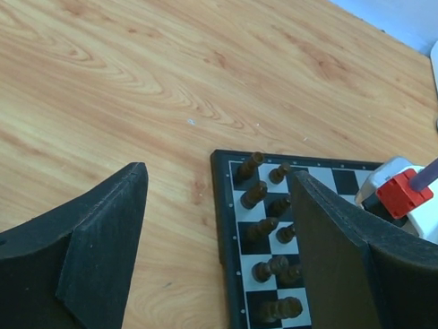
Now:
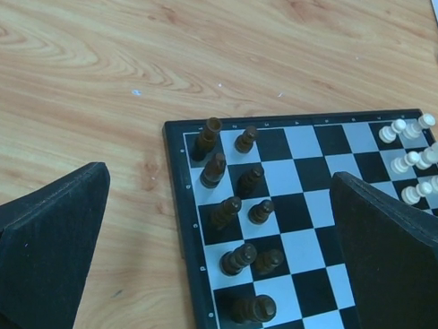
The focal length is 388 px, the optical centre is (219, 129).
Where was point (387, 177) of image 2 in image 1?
hidden
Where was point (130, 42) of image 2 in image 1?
[188, 79]
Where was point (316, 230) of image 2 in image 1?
hidden
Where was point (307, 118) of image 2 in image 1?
[327, 162]
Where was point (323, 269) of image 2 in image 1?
hidden
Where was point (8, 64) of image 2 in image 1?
[92, 85]
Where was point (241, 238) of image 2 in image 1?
[269, 252]
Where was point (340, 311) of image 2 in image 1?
hidden
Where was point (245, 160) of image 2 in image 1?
[276, 190]
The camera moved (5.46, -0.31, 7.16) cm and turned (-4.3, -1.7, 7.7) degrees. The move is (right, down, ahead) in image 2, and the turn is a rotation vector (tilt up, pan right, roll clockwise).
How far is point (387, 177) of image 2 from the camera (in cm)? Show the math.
In image 1: hidden, so can't triangulate
Depth by eye ≈ 36.5 cm
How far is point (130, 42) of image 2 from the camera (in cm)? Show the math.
In image 1: (188, 79)
Lens distortion: small
With the camera's turn undone = (188, 79) rotated by (4.3, 1.7, -7.7) degrees = (191, 53)
Parallax in x = 191 - 130 = 61 px
Pixels from centre = 191 - 219 = -28 px
Depth = (focal length × move right - pixels from centre × move ahead) / parallax = (388 × 5.46 - (-28) × 7.16) / 61 = (2118.48 - (-200.48)) / 61 = 2318.96 / 61 = 38.0 cm
